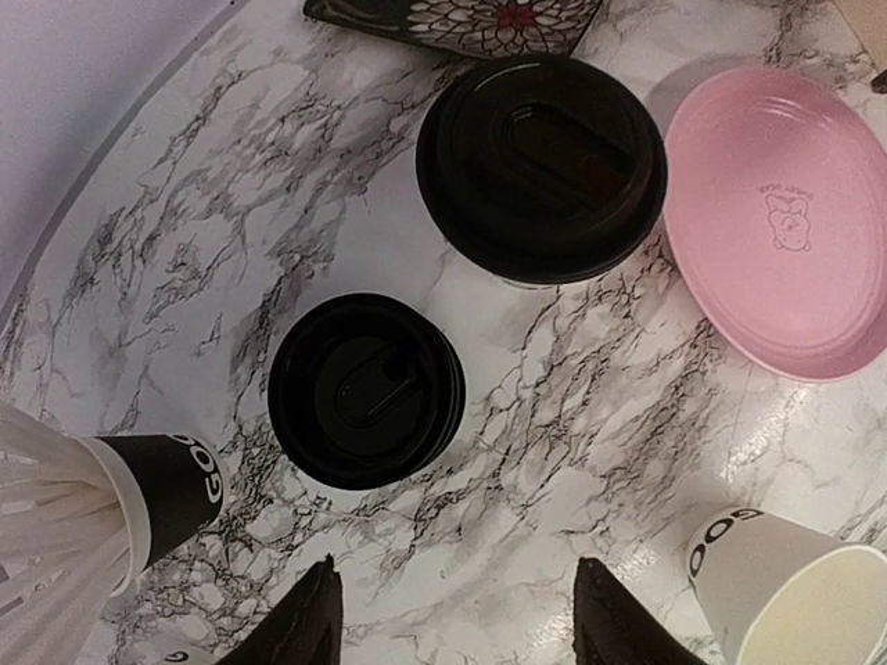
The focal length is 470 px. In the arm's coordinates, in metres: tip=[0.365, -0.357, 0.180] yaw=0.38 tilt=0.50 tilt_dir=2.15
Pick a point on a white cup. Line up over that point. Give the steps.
White cup: at (790, 596)
Where the gripper would land: (489, 454)
Error right in the picture ≈ 0.126 m
Error up in the picture ≈ -0.048 m
Picture right, in the arm's axes = (cos(yaw), sin(yaw)) = (cos(0.38), sin(0.38)) = (0.929, 0.371)
Picture up, in the arm's axes = (-sin(yaw), cos(yaw)) = (-0.371, 0.929)
Move = error right × picture right + error up × picture up = 0.126 × (0.929, 0.371) + (-0.048) × (-0.371, 0.929) = (0.135, 0.002) m
Target = tip + move = (0.365, -0.357) + (0.135, 0.002) = (0.500, -0.355) m
Distance to move = √(0.135² + 0.002²) = 0.135 m
Lined up before moving (within 0.02 m)? 0.135 ≥ 0.02, so no
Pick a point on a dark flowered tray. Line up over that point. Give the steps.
Dark flowered tray: at (478, 28)
Where the gripper would land: (489, 454)
Error right in the picture ≈ 0.004 m
Error up in the picture ≈ 0.268 m
Picture right, in the arm's axes = (cos(yaw), sin(yaw)) = (cos(0.38), sin(0.38)) = (0.929, 0.371)
Picture up, in the arm's axes = (-sin(yaw), cos(yaw)) = (-0.371, 0.929)
Move = error right × picture right + error up × picture up = 0.004 × (0.929, 0.371) + 0.268 × (-0.371, 0.929) = (-0.096, 0.250) m
Target = tip + move = (0.365, -0.357) + (-0.096, 0.250) = (0.269, -0.107) m
Distance to move = √((-0.096)² + 0.250²) = 0.268 m
Lined up before moving (within 0.02 m)? 0.268 ≥ 0.02, so no
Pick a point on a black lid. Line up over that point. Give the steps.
Black lid: at (367, 381)
Where the gripper would land: (489, 454)
Error right in the picture ≈ -0.056 m
Error up in the picture ≈ 0.043 m
Picture right, in the arm's axes = (cos(yaw), sin(yaw)) = (cos(0.38), sin(0.38)) = (0.929, 0.371)
Picture up, in the arm's axes = (-sin(yaw), cos(yaw)) = (-0.371, 0.929)
Move = error right × picture right + error up × picture up = -0.056 × (0.929, 0.371) + 0.043 × (-0.371, 0.929) = (-0.068, 0.019) m
Target = tip + move = (0.365, -0.357) + (-0.068, 0.019) = (0.297, -0.338) m
Distance to move = √((-0.068)² + 0.019²) = 0.071 m
Lined up before moving (within 0.02 m)? 0.071 ≥ 0.02, so no
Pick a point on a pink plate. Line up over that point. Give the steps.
Pink plate: at (778, 197)
Where the gripper would land: (489, 454)
Error right in the picture ≈ 0.188 m
Error up in the picture ≈ 0.148 m
Picture right, in the arm's axes = (cos(yaw), sin(yaw)) = (cos(0.38), sin(0.38)) = (0.929, 0.371)
Picture up, in the arm's axes = (-sin(yaw), cos(yaw)) = (-0.371, 0.929)
Move = error right × picture right + error up × picture up = 0.188 × (0.929, 0.371) + 0.148 × (-0.371, 0.929) = (0.120, 0.207) m
Target = tip + move = (0.365, -0.357) + (0.120, 0.207) = (0.485, -0.150) m
Distance to move = √(0.120² + 0.207²) = 0.239 m
Lined up before moving (within 0.02 m)? 0.239 ≥ 0.02, so no
